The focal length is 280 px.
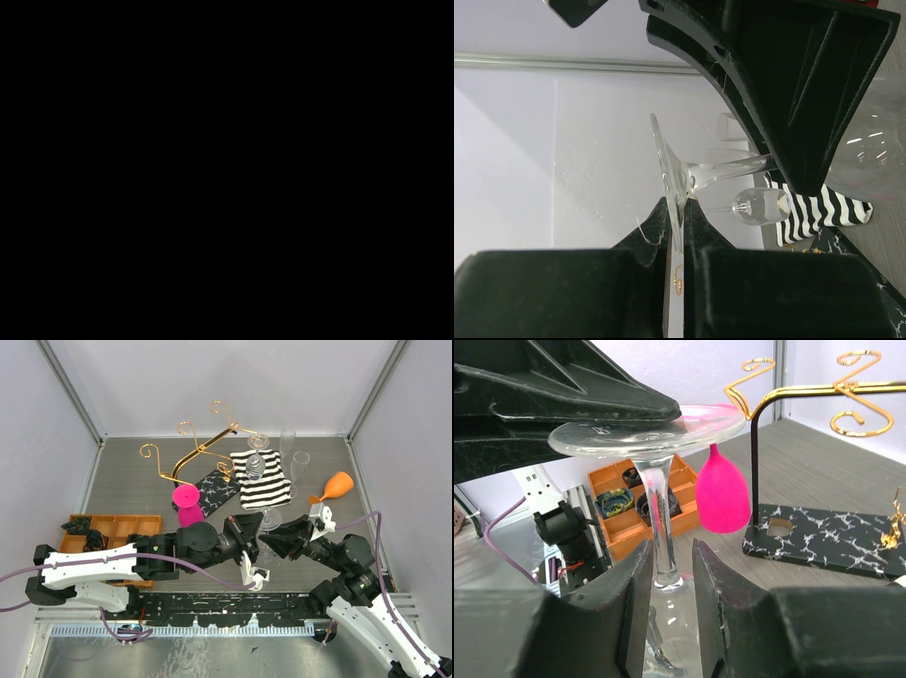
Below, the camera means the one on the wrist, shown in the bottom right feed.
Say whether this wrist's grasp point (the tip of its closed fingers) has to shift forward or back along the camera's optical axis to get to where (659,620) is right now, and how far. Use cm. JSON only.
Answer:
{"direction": "back", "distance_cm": 2.0}

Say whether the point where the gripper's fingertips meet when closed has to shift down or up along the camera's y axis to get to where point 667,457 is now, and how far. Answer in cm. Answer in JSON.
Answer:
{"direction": "up", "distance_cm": 3.8}

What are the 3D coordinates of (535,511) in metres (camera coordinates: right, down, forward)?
(-0.250, -0.001, 0.490)

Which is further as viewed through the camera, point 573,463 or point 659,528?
point 573,463

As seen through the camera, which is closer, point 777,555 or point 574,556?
point 777,555

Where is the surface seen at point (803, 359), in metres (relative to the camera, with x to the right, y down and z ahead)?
(0.378, -0.454, 0.812)

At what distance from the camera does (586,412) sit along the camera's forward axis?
107 mm

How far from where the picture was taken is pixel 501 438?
112 millimetres

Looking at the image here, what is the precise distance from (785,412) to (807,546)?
64.6 centimetres

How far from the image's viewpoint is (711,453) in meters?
0.368

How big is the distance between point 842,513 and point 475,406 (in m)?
0.592

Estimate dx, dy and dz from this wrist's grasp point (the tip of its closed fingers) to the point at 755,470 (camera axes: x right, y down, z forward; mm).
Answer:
(138, -89, 329)

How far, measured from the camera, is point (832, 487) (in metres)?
0.629

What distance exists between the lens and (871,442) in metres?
0.715

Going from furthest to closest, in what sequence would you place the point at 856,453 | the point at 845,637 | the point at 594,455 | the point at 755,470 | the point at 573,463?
1. the point at 573,463
2. the point at 856,453
3. the point at 755,470
4. the point at 594,455
5. the point at 845,637

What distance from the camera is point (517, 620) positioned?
0.032 metres

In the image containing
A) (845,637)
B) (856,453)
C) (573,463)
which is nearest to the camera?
(845,637)

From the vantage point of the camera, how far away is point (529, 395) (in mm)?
103

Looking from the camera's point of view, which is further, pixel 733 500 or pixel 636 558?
pixel 733 500

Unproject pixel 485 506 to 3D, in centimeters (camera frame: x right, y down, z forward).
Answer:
(-53.3, -1.8, 76.7)

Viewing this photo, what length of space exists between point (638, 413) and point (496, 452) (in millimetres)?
62

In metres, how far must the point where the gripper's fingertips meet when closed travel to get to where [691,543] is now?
0.436

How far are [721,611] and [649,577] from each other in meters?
0.068

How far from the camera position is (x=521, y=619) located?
0.032m

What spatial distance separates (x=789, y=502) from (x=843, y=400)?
0.372 m

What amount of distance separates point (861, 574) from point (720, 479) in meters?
0.290

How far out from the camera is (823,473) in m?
0.675
